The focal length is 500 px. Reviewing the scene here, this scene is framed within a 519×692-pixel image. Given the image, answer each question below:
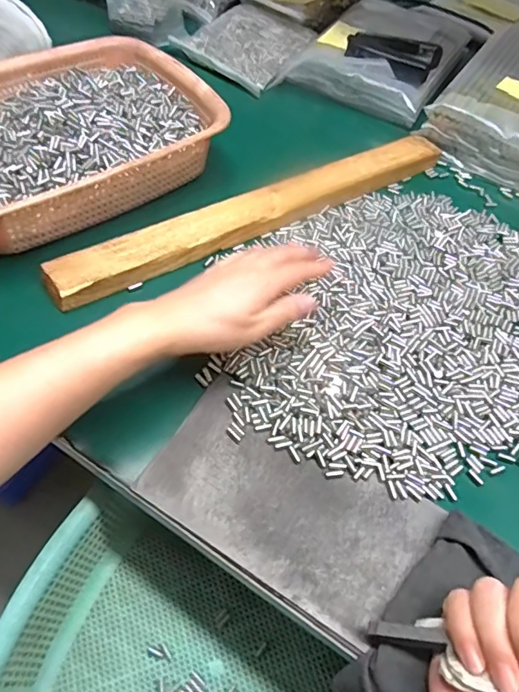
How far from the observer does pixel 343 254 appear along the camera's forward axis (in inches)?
18.74

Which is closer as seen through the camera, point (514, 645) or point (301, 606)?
point (514, 645)

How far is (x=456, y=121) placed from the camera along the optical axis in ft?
1.757

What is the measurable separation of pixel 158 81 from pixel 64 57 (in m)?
0.104

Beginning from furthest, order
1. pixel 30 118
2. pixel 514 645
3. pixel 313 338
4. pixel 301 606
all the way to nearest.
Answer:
pixel 30 118 → pixel 313 338 → pixel 301 606 → pixel 514 645

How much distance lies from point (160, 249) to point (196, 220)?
4.8 centimetres

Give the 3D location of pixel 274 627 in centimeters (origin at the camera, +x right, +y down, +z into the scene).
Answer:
(1.3, 23.5, 43.2)

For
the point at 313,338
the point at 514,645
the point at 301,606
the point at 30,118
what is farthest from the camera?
the point at 30,118

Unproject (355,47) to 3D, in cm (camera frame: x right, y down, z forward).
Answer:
(11.8, -36.5, 60.2)

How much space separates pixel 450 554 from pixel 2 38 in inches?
27.91

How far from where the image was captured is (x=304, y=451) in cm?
37.0

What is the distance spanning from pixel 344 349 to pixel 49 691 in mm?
346

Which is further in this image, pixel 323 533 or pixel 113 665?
pixel 113 665

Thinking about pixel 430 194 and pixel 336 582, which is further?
pixel 430 194

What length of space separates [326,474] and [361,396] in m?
0.066

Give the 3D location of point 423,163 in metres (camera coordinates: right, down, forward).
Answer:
(0.184, -0.205, 0.557)

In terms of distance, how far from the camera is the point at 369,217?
50.7 cm

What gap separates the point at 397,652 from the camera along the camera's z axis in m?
0.295

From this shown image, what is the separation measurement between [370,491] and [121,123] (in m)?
0.399

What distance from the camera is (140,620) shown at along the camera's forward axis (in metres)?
0.430

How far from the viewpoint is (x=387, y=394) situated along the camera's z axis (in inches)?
15.56

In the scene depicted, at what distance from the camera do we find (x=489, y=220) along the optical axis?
525 millimetres

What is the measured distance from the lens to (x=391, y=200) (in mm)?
535
